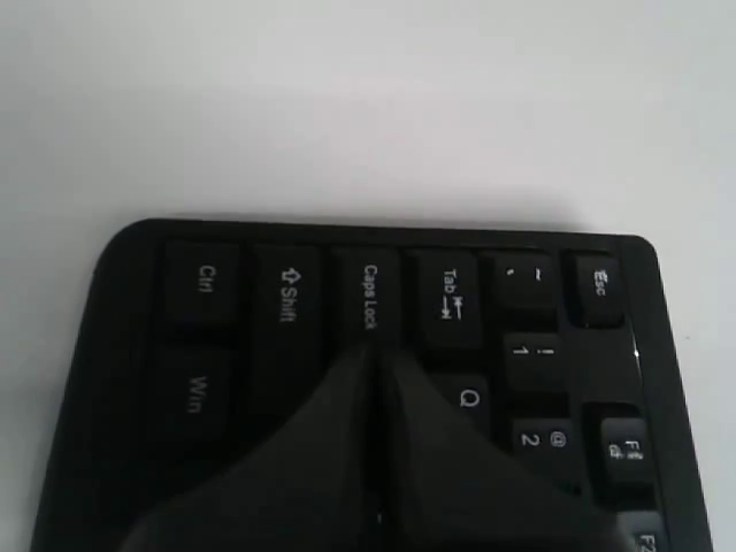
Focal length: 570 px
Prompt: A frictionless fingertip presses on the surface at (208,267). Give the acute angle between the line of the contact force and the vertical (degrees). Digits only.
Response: 8

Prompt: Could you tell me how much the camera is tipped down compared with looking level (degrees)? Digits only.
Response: 71

